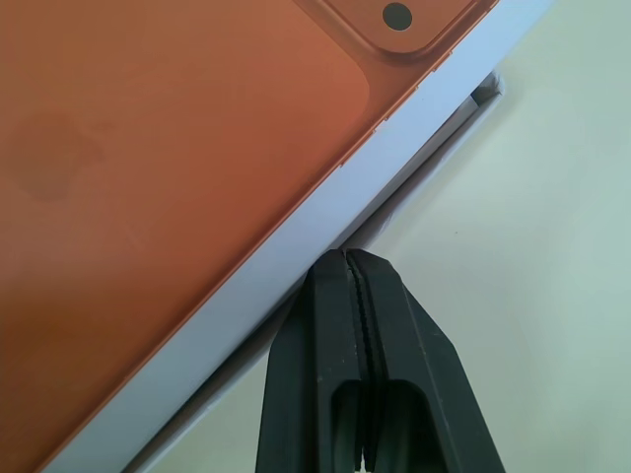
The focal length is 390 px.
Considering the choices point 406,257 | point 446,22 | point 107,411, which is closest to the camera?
point 107,411

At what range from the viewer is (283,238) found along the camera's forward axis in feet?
0.251

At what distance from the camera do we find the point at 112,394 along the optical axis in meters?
0.069

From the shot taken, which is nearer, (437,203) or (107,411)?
(107,411)

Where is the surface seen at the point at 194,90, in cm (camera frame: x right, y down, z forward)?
(-2.6, -3.3, 8.7)

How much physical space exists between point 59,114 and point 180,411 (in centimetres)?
6.8

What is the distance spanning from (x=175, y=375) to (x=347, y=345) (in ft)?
0.109

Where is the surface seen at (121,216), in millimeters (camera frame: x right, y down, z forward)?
(-39, -4, 81)

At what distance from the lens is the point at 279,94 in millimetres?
90

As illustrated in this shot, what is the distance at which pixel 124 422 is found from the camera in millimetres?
69

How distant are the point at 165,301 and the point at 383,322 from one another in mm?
44

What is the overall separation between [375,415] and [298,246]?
0.034 meters

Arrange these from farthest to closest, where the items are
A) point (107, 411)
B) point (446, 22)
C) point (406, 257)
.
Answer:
1. point (406, 257)
2. point (446, 22)
3. point (107, 411)

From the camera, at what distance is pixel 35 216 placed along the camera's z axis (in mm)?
79

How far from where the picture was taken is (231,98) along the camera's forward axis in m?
0.088

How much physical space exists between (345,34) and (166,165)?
5.3 centimetres

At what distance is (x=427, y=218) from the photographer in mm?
146

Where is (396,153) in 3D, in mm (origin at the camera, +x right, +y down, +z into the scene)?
(19, -18, 84)

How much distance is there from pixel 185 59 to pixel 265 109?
0.070 ft

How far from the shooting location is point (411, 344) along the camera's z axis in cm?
6.4

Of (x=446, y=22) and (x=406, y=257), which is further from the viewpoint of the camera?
(x=406, y=257)

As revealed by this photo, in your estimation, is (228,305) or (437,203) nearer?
(228,305)

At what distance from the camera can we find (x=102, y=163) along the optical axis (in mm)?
82
